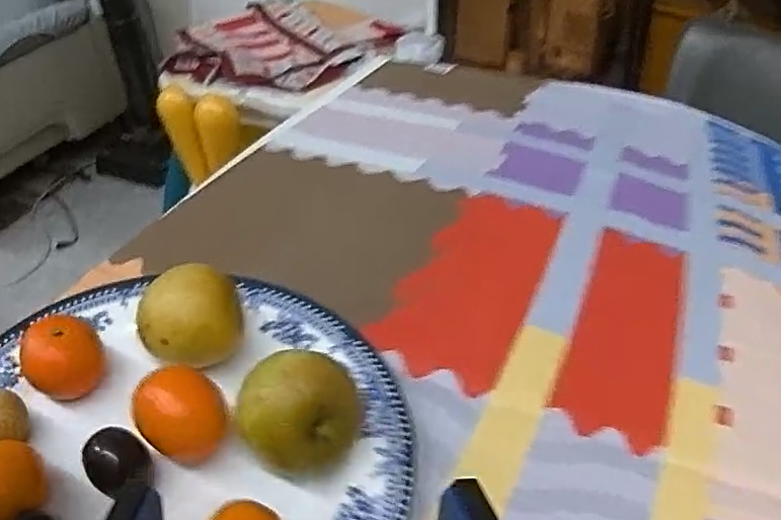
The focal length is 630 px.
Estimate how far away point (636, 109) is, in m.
0.535
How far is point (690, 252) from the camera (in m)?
0.353
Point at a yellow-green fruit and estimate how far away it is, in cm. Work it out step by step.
Location: (191, 320)
Endpoints: (136, 315), (243, 315)
Apparent size = 243 - 136 = 107 px
True size ≈ 4.8 cm
Distance from the camera = focal length × true size / apparent size = 630 × 4.8 / 107 = 28.3 cm
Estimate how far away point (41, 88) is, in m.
1.736
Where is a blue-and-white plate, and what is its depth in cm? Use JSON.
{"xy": [343, 516], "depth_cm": 22.5}
